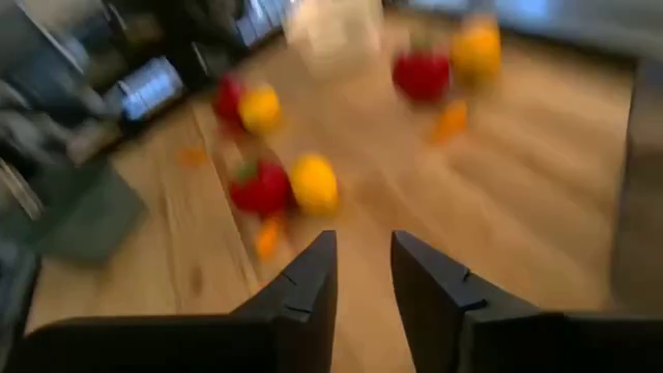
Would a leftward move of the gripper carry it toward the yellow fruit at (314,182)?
yes
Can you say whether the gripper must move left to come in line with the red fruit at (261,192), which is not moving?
yes
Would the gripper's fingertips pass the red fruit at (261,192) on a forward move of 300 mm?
yes
